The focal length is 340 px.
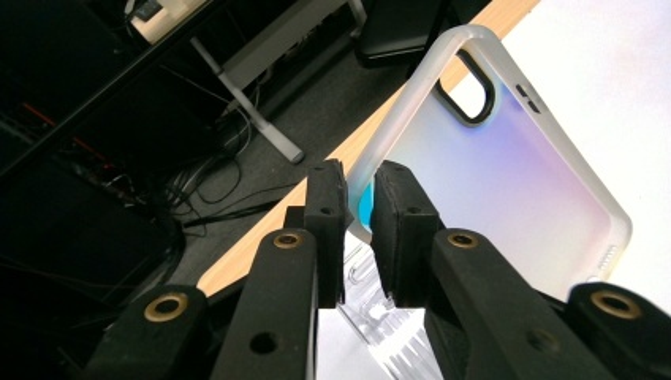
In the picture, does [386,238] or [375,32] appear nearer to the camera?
[386,238]

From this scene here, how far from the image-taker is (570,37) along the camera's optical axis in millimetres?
416

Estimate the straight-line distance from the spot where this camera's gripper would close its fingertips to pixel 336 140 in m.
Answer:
1.389

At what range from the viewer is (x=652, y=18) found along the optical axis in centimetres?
38.1

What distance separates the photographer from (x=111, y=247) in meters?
1.284

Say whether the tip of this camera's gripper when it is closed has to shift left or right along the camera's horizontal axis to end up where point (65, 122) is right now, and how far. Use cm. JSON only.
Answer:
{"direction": "left", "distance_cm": 64.8}

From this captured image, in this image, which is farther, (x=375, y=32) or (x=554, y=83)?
(x=375, y=32)

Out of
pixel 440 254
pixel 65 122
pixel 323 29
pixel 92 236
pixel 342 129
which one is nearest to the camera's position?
pixel 440 254

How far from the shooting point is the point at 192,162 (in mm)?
1780

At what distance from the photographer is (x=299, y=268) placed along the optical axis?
0.067 m

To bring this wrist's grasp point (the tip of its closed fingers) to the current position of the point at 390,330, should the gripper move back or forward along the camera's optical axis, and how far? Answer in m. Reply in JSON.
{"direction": "forward", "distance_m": 0.201}

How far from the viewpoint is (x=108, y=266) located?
129.2cm

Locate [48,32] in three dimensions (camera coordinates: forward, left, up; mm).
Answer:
(1167, 980, 540)

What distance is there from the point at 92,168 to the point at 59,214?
480mm

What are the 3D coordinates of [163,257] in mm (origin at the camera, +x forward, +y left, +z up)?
(1451, 725, -284)

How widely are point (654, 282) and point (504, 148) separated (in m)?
0.203

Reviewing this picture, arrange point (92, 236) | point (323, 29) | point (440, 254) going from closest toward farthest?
point (440, 254), point (92, 236), point (323, 29)

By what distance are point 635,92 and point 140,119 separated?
1.637m

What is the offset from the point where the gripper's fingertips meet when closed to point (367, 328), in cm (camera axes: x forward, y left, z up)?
(21.1, -2.2, -12.3)

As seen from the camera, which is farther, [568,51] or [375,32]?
[375,32]

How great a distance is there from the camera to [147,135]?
1.563 meters

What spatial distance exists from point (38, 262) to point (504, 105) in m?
1.448

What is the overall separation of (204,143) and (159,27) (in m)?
0.628

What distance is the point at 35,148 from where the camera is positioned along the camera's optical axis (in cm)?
79.9

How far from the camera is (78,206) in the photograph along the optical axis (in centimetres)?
116.8

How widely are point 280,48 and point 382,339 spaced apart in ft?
5.063

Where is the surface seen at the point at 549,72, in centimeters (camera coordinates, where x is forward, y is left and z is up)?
(40.0, -25.2, 13.9)
